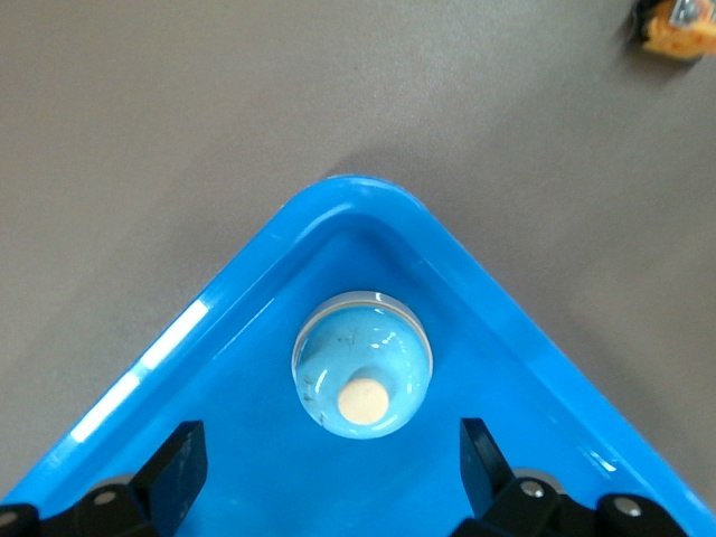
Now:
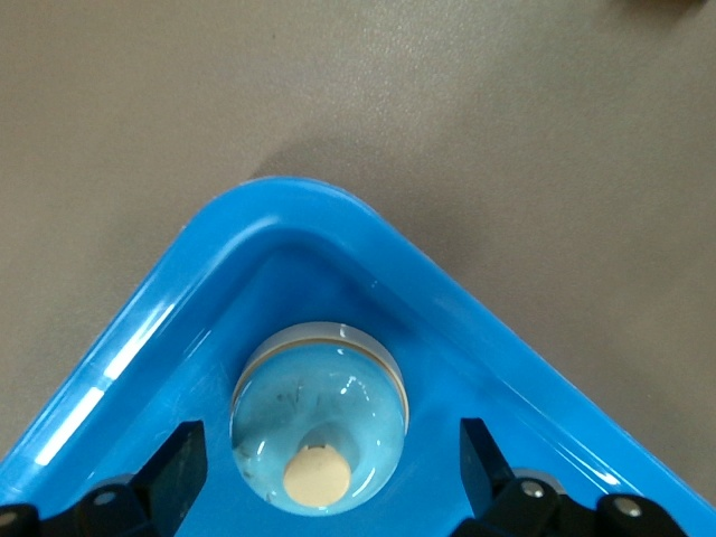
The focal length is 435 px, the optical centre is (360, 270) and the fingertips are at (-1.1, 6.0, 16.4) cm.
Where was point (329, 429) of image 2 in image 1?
[374, 367]
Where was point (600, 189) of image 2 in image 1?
[598, 206]
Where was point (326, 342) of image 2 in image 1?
[375, 305]
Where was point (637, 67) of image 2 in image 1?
[633, 113]
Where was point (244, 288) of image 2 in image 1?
[312, 259]
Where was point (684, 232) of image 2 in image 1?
[664, 245]
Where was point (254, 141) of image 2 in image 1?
[332, 147]
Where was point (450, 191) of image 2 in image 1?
[479, 197]
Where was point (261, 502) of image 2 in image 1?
[314, 424]
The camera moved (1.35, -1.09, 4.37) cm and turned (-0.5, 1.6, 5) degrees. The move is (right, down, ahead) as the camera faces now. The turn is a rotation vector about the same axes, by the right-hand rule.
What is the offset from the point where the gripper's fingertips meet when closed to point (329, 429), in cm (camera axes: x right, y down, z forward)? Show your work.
Match in image 1: (374, 367)
Lens distortion: small
Corrected for the turn = (374, 367) rotated by (0.5, -1.6, -5) degrees = (370, 362)
Shift in y = 362 - 429 = -67 px
Pixels from centre = 362 - 270 = 92 px
Depth = (focal length × move down - pixels from centre × move ahead) / shift = (435 × (-1.09) - 92 × 4.37) / (-67) = (-474.15 - 402.04) / (-67) = -876.19 / (-67) = 13.1 cm
Right of the camera = (x - centre x) × depth / focal length = (329 - 360) × 13.1 / 435 = -0.9 cm
Down from the camera = (y - centre y) × depth / focal length = (429 - 270) × 13.1 / 435 = 4.8 cm
Offset = (right, down, depth) - fingertips = (-0.9, 4.8, 13.1) - (-1.1, 6.0, 16.4) = (0.2, -1.2, -3.3) cm
Would closing now pinch that exact spot? maybe
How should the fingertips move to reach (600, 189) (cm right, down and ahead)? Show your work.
Match in image 1: (598, 206)
Lens distortion: small
Corrected for the turn = (598, 206) rotated by (0.5, -1.6, -5) degrees = (576, 183)
Shift in x = 576 - 600 = -24 px
Pixels from centre = 576 - 360 = 216 px
Depth = (focal length × move right - pixels from centre × move ahead) / shift = (435 × 1.35 - 216 × 4.37) / (-24) = (587.25 - 943.92) / (-24) = -356.67 / (-24) = 14.9 cm
Right of the camera = (x - centre x) × depth / focal length = (600 - 360) × 14.9 / 435 = 8.2 cm
Down from the camera = (y - centre y) × depth / focal length = (189 - 270) × 14.9 / 435 = -2.8 cm
Offset = (right, down, depth) - fingertips = (8.2, -2.8, 14.9) - (-1.1, 6.0, 16.4) = (9.3, -8.8, -1.5) cm
Would closing now pinch that exact spot? no
